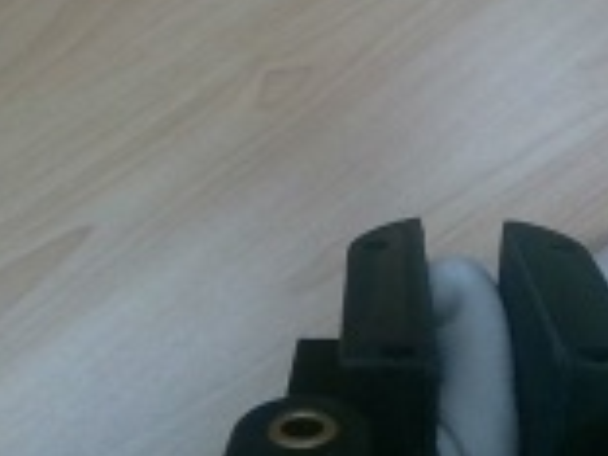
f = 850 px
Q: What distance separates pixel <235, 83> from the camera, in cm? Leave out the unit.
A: 27.4
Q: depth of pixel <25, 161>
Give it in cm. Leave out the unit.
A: 26.8
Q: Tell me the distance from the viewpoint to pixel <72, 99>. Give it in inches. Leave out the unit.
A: 10.9
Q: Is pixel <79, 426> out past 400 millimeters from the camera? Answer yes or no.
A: no
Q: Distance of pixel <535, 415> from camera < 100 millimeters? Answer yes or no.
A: yes
